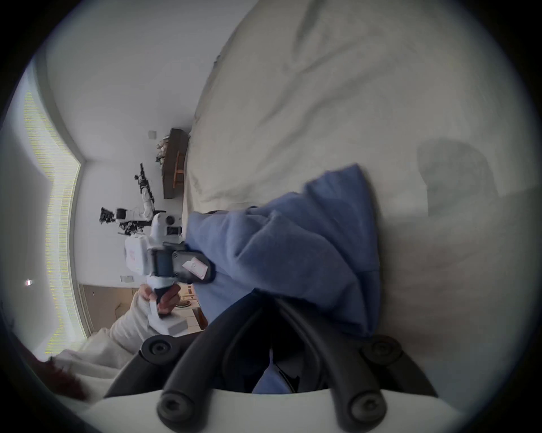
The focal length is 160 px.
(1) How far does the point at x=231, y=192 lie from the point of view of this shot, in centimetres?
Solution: 26
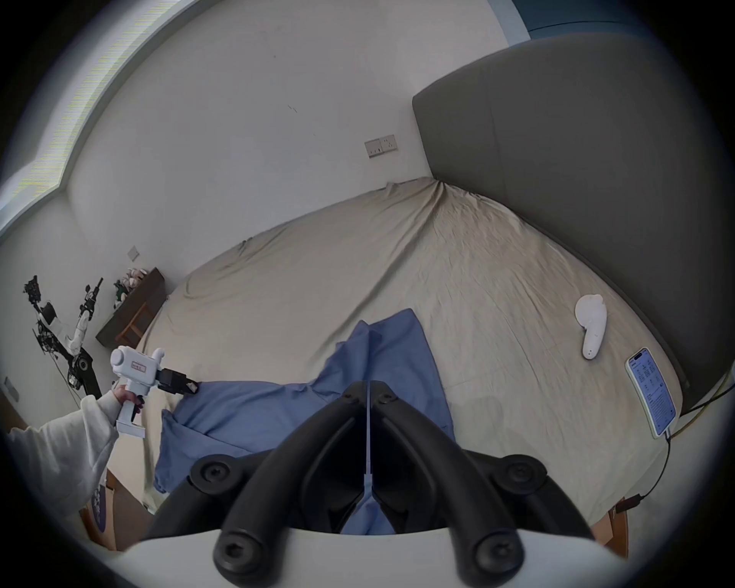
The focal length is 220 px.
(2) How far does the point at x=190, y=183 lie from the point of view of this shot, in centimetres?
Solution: 99
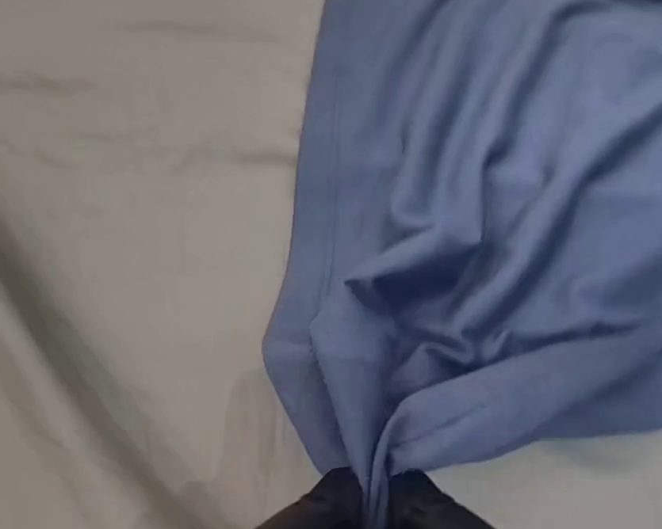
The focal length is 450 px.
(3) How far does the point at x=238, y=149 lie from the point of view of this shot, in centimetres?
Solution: 24
